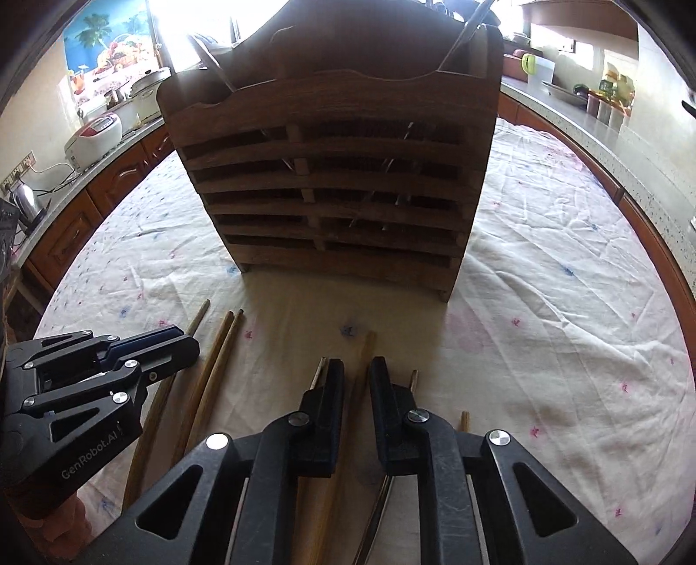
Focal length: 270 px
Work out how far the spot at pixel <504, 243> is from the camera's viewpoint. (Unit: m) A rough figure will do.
~0.17 m
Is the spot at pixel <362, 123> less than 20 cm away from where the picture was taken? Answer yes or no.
Yes
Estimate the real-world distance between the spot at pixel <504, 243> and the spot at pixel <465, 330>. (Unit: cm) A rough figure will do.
~8 cm
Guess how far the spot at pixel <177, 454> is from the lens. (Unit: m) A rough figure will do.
~0.10 m
